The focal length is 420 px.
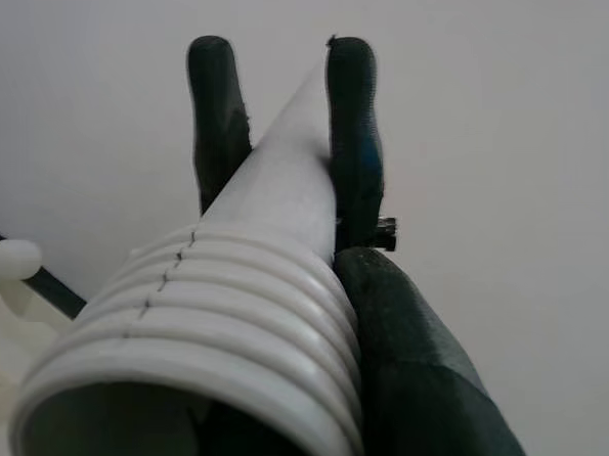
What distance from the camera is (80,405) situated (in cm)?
6.6

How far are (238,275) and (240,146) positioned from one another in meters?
0.09

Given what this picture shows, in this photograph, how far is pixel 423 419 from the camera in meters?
0.05

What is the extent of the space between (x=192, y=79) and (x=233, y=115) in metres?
0.02

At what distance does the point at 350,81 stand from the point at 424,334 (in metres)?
0.07

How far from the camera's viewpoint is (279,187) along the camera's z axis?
0.315 ft

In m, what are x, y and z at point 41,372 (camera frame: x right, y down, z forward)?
(-0.035, 0.020, 0.056)

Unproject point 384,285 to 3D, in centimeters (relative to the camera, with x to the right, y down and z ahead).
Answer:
(1.3, 1.0, 6.9)

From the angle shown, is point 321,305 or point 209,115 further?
point 209,115

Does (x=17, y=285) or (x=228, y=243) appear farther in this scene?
(x=17, y=285)

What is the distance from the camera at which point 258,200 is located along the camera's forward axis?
88 mm

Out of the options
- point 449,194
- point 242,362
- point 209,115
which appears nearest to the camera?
point 242,362

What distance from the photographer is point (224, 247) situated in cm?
6.4

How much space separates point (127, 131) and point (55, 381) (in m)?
0.52

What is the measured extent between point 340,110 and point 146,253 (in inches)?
2.58

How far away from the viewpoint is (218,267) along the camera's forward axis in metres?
0.06

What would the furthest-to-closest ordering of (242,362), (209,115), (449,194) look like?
(449,194)
(209,115)
(242,362)

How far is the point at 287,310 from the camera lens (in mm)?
60

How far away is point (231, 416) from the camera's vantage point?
54 millimetres

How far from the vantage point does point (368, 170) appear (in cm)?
11.5

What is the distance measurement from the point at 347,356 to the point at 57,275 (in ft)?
1.89

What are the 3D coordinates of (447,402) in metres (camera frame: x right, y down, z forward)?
(0.018, 0.022, 0.052)

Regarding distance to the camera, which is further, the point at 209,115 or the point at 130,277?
the point at 209,115
